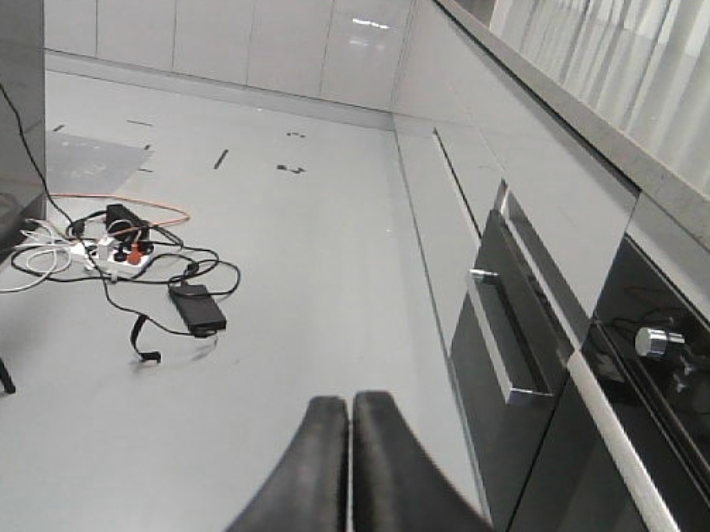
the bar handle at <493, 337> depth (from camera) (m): 1.261
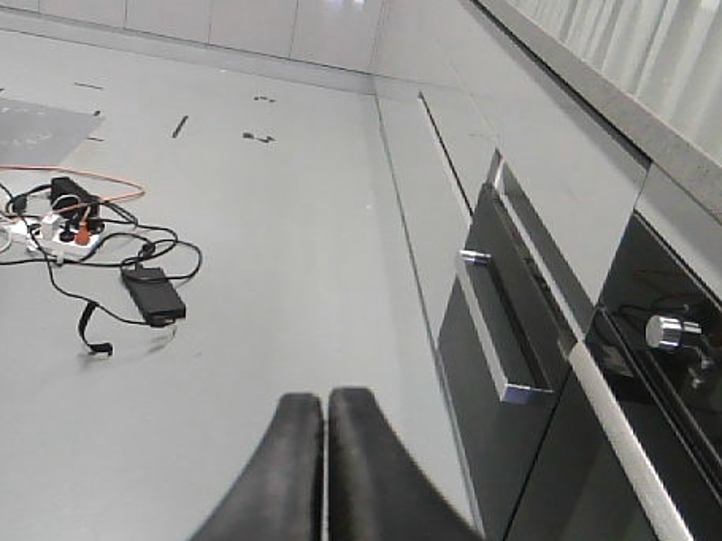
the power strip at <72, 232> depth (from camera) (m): 2.019
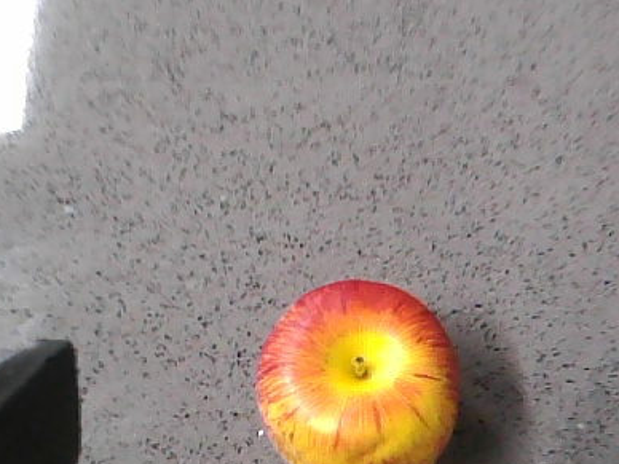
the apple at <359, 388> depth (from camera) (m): 0.262
